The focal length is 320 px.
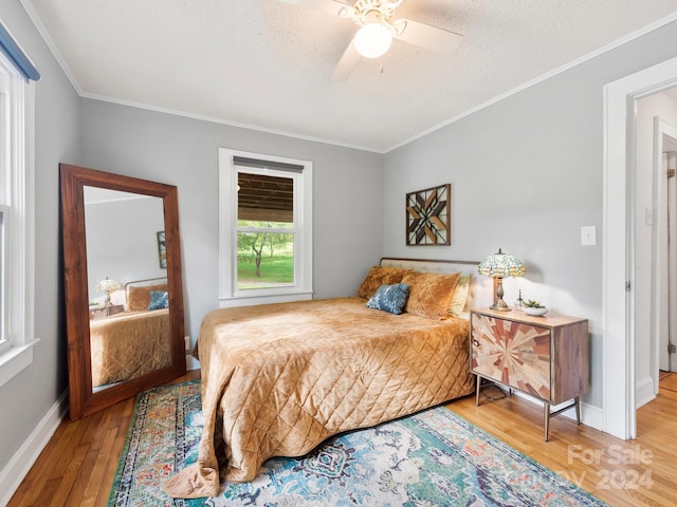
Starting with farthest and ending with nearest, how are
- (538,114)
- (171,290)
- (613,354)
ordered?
(171,290) > (538,114) > (613,354)

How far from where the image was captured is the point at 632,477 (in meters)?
1.59

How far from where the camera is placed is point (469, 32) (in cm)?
187

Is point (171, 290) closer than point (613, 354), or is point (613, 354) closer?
point (613, 354)

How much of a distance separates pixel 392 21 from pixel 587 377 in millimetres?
2443

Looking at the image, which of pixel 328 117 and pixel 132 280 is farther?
pixel 328 117

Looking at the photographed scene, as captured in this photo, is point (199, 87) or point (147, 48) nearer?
point (147, 48)

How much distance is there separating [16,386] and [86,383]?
659 mm

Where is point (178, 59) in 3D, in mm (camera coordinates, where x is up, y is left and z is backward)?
(1315, 1086, -2152)

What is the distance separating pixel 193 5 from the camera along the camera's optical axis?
1.68m

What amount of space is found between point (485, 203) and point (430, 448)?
200 cm

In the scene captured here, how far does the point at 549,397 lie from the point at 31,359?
2.95 m

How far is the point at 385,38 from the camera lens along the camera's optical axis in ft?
5.01

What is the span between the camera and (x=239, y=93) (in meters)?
2.61

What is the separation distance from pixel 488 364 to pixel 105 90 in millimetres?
3648

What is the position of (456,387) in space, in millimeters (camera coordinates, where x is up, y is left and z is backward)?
(-1014, -894, -2406)

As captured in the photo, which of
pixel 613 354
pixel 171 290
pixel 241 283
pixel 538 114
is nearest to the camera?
pixel 613 354

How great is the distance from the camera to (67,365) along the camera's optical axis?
7.63ft

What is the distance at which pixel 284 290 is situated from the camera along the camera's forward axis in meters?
3.50

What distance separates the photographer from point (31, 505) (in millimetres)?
1424

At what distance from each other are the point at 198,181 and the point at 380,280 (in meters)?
2.12

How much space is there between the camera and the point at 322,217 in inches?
145

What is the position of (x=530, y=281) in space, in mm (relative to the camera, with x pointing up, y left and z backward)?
(-215, -1470, -2432)
